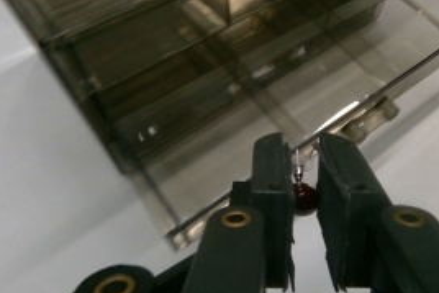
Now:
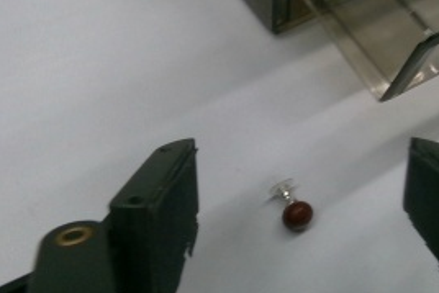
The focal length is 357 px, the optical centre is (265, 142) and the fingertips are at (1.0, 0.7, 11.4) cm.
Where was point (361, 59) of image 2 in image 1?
[160, 213]
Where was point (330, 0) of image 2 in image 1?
[138, 157]
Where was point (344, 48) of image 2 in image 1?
[148, 203]
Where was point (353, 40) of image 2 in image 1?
[155, 193]
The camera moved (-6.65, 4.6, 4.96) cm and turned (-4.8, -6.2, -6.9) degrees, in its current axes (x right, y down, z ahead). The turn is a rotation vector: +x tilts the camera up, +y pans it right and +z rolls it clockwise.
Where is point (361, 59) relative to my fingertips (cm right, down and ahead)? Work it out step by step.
In image 1: (160, 213)
Lens distortion: small
Corrected for the turn = (160, 213) rotated by (4.8, 6.2, 6.9) degrees = (196, 171)
Disparity in x = 196 - 361 = -165 px
Pixels from centre = 196 - 265 = -69 px
Depth = (focal length × move right - pixels from centre × move ahead) / disparity = (357 × (-6.65) - (-69) × 4.96) / (-165) = (-2374.05 - (-342.24)) / (-165) = -2031.81 / (-165) = 12.3 cm
Right of the camera = (x - centre x) × depth / focal length = (361 - 265) × 12.3 / 357 = 3.3 cm
Down from the camera = (y - centre y) × depth / focal length = (59 - 142) × 12.3 / 357 = -2.9 cm
Offset = (right, down, depth) - fingertips = (3.3, -2.9, 12.3) - (1.0, 0.7, 11.4) = (2.3, -3.6, 0.9) cm
Between the fingers? no
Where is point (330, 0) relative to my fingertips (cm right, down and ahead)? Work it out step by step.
In image 1: (138, 157)
Lens distortion: small
Corrected for the turn = (138, 157) rotated by (4.8, 6.2, 6.9) degrees = (181, 114)
Disparity in x = 181 - 330 = -149 px
Pixels from centre = 181 - 265 = -84 px
Depth = (focal length × move right - pixels from centre × move ahead) / disparity = (357 × (-6.65) - (-84) × 4.96) / (-149) = (-2374.05 - (-416.64)) / (-149) = -1957.41 / (-149) = 13.1 cm
Right of the camera = (x - centre x) × depth / focal length = (330 - 265) × 13.1 / 357 = 2.4 cm
Down from the camera = (y - centre y) × depth / focal length = (0 - 142) × 13.1 / 357 = -5.2 cm
Offset = (right, down, depth) - fingertips = (2.4, -5.2, 13.1) - (1.0, 0.7, 11.4) = (1.4, -5.9, 1.7) cm
Between the fingers? no
